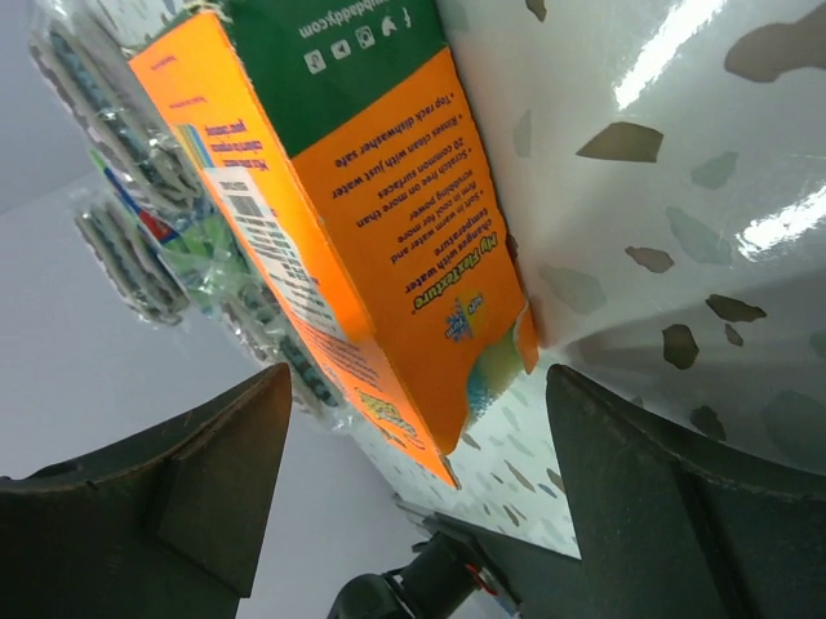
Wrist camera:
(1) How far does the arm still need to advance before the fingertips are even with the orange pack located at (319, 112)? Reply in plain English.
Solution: The forward offset of the orange pack located at (319, 112) from the gripper's fingertips along the gripper's pointing direction is 0.3 inches.
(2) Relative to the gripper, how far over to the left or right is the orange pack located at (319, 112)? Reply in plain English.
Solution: With respect to the gripper tips, the lateral displacement of the orange pack located at (319, 112) is 0.7 inches left.
